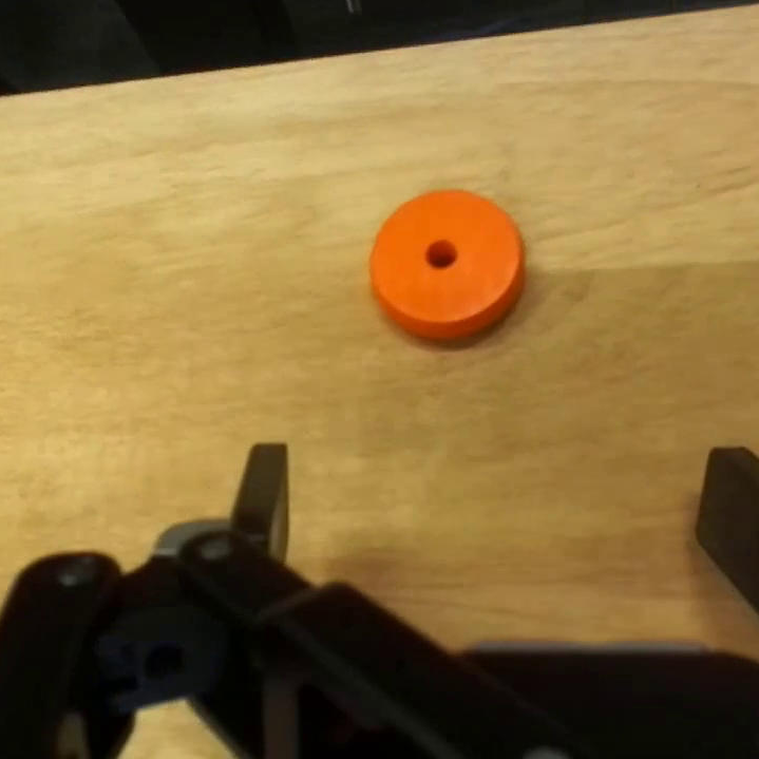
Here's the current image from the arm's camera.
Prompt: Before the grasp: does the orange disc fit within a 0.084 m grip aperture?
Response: Yes.

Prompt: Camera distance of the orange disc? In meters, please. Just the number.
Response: 0.183

